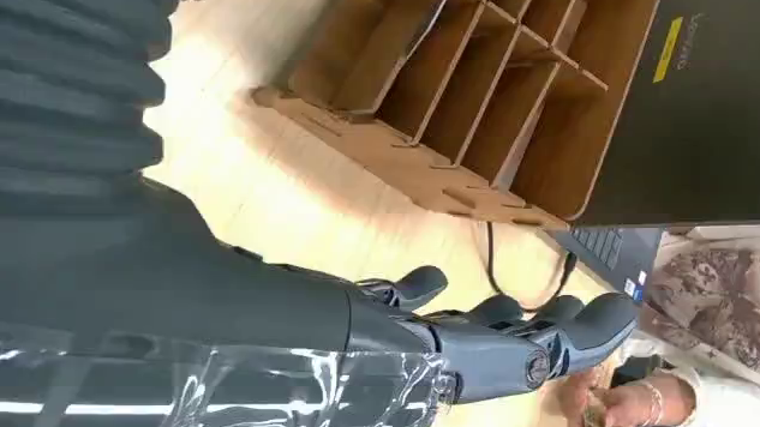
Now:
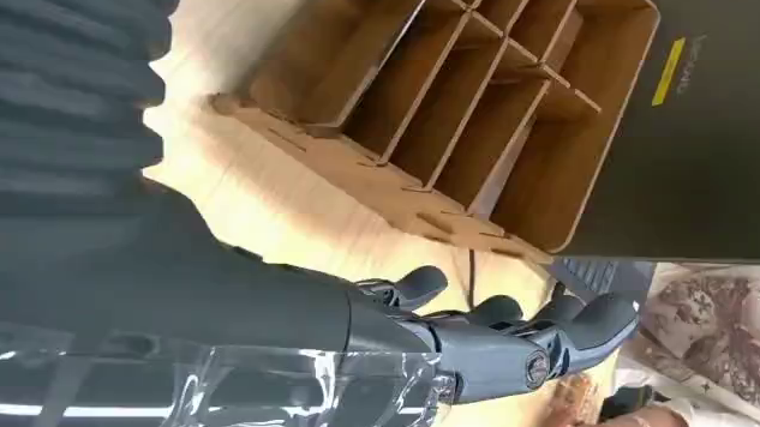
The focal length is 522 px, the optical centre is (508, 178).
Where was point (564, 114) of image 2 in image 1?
[575, 93]
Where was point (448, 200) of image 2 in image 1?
[473, 176]
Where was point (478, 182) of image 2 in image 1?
[500, 158]
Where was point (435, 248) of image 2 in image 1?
[456, 224]
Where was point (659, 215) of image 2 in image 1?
[665, 184]
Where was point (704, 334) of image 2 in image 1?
[708, 304]
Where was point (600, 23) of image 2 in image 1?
[603, 6]
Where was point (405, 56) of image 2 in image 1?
[426, 46]
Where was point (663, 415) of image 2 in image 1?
[670, 381]
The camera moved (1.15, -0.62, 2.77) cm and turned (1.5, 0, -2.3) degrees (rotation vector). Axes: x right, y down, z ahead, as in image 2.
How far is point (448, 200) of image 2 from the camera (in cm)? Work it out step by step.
Match in image 1: (473, 176)
Lens distortion: small
Without the rotation = (473, 176) rotated by (-1.5, 0, 2.3) degrees = (473, 188)
Shift in x = 473 - 448 = 25 px
Pixels from centre = 473 - 508 = -35 px
Depth = (focal length · move right - pixels from centre · move ahead) / shift = (522 · 1.15 - (-35) · 2.77) / 25 = (600.3 - (-96.95)) / 25 = 697.25 / 25 = 27.9 cm
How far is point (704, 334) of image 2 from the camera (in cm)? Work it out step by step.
Match in image 1: (708, 304)
Lens distortion: small
Without the rotation = (708, 304) rotated by (-1.5, 0, 2.3) degrees = (704, 327)
Shift in y = 327 - 334 = -7 px, too small to triangulate
Estimated depth ≈ 89.0 cm
